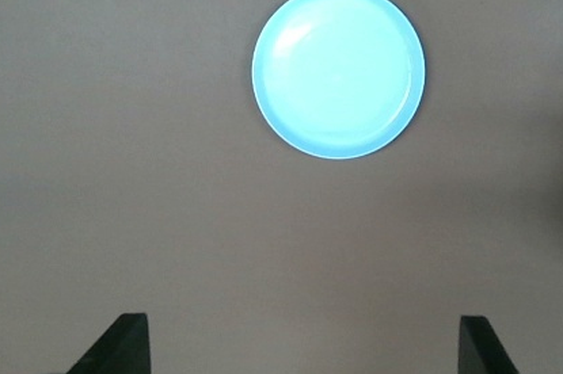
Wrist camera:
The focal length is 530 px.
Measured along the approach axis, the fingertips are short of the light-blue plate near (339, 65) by 42 cm.
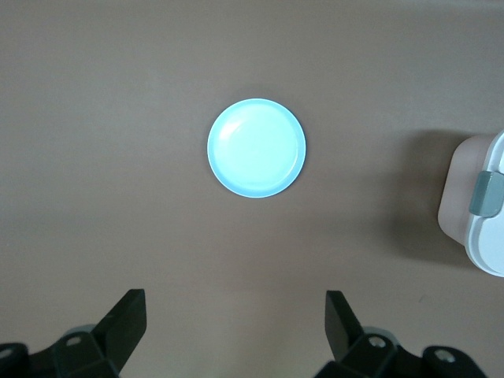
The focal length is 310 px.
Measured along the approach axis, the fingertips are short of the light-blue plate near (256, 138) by 43 cm.
